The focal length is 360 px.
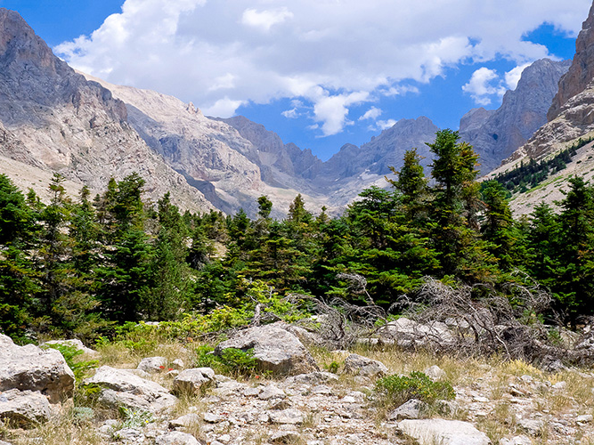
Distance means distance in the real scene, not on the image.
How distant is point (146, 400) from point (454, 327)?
27.5 ft

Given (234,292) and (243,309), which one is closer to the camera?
(243,309)

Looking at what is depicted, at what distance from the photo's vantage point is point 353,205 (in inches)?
849

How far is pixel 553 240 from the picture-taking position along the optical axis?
2226cm

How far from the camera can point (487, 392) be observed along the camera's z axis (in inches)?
237

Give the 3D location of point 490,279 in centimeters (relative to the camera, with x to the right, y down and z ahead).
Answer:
(844, 247, 1522)

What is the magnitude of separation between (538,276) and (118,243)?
84.6 feet

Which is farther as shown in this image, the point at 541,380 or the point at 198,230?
the point at 198,230

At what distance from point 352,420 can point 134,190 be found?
41244 mm

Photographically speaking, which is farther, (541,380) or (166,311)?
(166,311)

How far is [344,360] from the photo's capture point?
289 inches

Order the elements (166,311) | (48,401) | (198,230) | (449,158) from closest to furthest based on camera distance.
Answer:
(48,401)
(449,158)
(166,311)
(198,230)

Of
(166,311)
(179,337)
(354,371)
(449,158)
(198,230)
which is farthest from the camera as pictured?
(198,230)

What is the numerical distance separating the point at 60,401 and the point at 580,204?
2663cm

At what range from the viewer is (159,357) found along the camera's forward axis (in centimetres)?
750

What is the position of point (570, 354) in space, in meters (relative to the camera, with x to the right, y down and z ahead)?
(7.05, 3.41, 8.92)

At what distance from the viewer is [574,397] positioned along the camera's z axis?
5847mm

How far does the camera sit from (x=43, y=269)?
15.6 m

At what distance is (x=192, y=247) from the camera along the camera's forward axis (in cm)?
3907

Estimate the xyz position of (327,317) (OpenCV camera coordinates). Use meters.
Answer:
(0.90, 2.78, 10.38)

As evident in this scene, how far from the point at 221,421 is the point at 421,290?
848 centimetres

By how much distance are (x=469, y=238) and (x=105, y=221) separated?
47258 millimetres

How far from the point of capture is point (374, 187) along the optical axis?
19.8 meters
